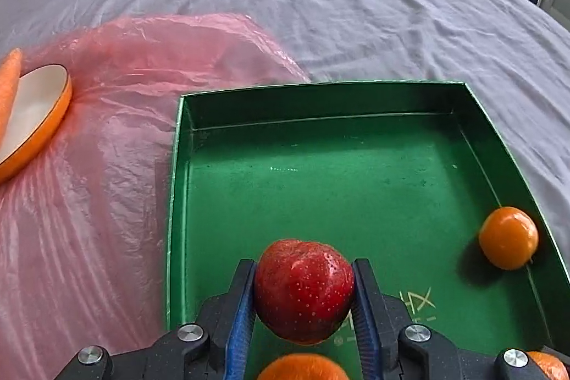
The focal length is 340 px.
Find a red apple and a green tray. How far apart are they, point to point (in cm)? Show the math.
Red apple: pixel (303, 283), depth ~ 9.5 cm
Green tray: pixel (392, 174), depth ~ 22.5 cm
Gap in the image plane ~ 7.1 cm
Depth gap = 22.5 - 9.5 = 13.0 cm
Straight-line distance = sqrt(gap in the image plane**2 + depth gap**2) = sqrt(7.1**2 + 13.0**2) = 14.8 cm
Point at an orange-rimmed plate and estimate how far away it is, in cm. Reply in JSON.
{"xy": [44, 94], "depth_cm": 27.2}
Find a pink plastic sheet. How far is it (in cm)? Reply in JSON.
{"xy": [53, 258], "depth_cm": 17.2}
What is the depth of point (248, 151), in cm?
23.2
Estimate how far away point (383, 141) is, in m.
0.24
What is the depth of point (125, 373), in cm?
6.4
